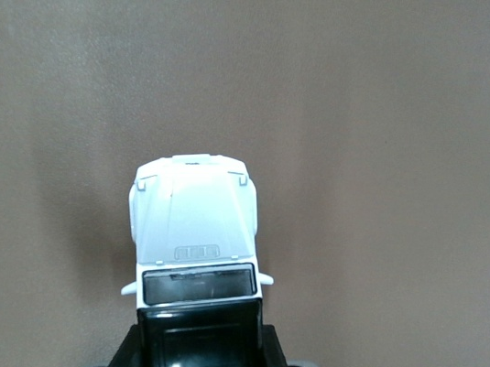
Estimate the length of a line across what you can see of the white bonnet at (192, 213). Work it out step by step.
True size ≈ 4.2 cm
Edge pixels: (189, 155), (196, 262)
Apparent size = √((196 − 189)² + (262 − 155)²) = 107 px
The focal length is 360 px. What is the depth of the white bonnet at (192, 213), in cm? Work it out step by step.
Distance = focal length × true size / apparent size = 360 × 4.2 / 107 = 14.1 cm
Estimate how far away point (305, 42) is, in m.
0.17
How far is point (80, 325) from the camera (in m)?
0.16
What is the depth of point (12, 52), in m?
0.15
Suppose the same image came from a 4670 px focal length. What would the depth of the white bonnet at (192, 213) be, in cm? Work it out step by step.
Distance = focal length × true size / apparent size = 4670 × 4.2 / 107 = 183.3 cm
